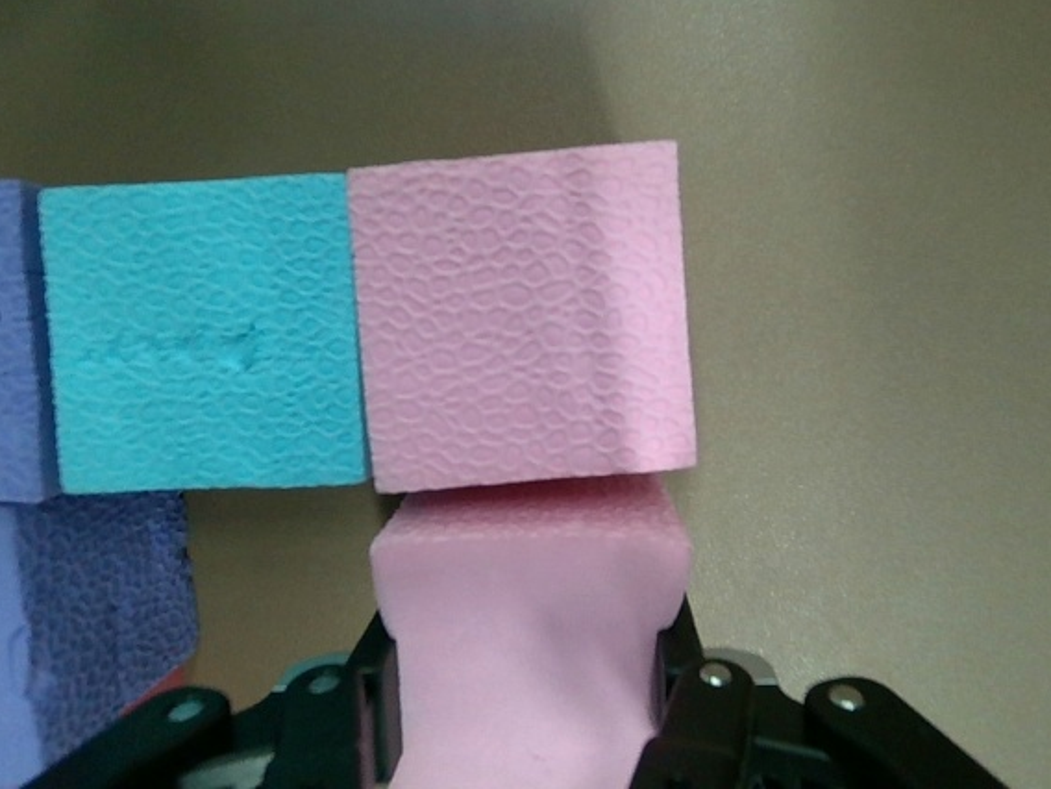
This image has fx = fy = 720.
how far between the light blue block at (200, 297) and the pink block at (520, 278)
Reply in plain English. The straight-line distance between the light blue block at (200, 297) and the pink block at (520, 278) is 6.1cm.
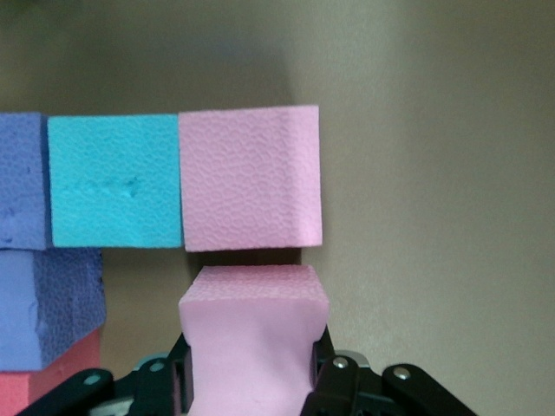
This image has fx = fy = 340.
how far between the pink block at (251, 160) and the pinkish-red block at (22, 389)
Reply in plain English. The straight-line distance between the pink block at (251, 160) and the pinkish-red block at (22, 389) is 15.3cm.
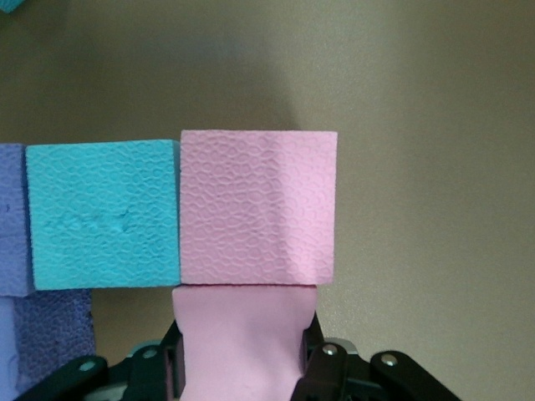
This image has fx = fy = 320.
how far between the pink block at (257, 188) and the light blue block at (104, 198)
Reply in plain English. The straight-line distance between the pink block at (257, 188) and the light blue block at (104, 198) is 6.0cm.
